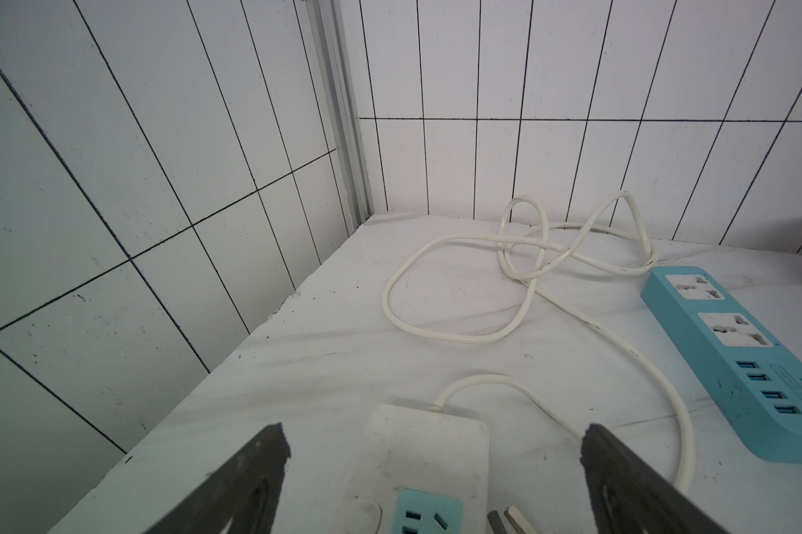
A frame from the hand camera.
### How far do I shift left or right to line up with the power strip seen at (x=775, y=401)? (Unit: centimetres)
Close to 21.1 cm right.

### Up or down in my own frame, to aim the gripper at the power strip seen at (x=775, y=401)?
The gripper should go down.

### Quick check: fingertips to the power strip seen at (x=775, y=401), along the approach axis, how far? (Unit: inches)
Estimated 2.6 in.

